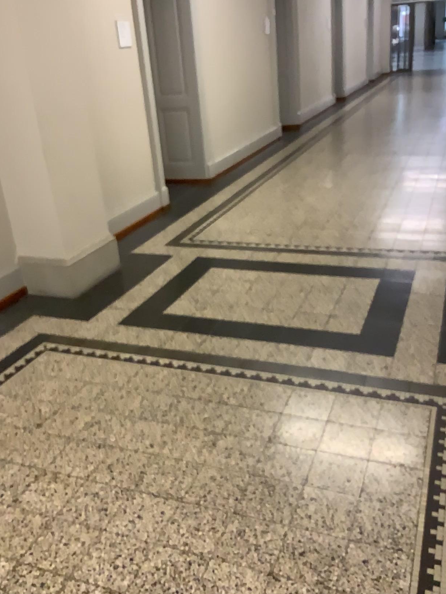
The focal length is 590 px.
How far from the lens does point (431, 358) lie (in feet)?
9.60

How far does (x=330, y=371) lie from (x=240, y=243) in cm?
206

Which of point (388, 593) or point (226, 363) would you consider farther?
point (226, 363)

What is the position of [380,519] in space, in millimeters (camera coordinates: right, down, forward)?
(529, 749, 1997)

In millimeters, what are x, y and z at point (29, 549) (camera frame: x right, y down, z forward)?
(-647, 847, 2001)

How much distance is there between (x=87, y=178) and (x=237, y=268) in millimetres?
1226

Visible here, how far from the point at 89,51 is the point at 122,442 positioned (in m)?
2.93

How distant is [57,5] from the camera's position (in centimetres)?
362

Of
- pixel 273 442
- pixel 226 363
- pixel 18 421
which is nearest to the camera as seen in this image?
pixel 273 442

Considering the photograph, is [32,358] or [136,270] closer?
[32,358]

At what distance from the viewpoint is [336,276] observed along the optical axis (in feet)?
13.1

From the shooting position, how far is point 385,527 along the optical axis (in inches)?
77.3

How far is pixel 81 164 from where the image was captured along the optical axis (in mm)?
3960

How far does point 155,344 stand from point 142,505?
1242 millimetres

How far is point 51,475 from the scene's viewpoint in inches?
91.6

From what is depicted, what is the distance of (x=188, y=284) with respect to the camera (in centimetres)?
405

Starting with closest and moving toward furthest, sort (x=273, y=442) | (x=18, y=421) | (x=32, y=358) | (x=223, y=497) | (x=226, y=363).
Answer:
(x=223, y=497)
(x=273, y=442)
(x=18, y=421)
(x=226, y=363)
(x=32, y=358)

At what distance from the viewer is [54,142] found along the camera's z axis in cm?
375

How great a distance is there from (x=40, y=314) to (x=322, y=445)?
216cm

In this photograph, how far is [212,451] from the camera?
240 centimetres

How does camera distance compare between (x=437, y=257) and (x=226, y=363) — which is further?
(x=437, y=257)

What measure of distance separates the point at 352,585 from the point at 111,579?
0.74 meters

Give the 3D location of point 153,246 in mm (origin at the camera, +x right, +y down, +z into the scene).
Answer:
(-575, -418, 4828)
